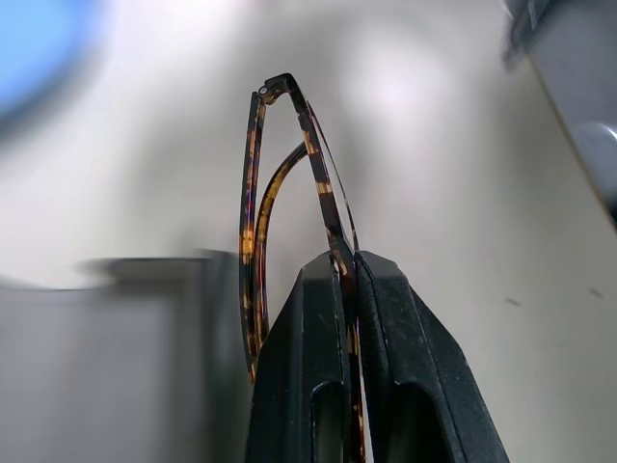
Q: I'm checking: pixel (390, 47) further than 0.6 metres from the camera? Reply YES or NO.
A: NO
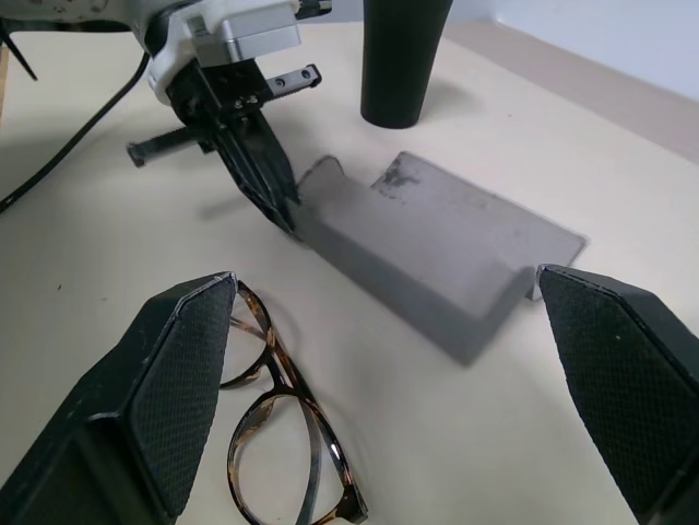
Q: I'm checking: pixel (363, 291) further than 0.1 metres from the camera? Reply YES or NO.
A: YES
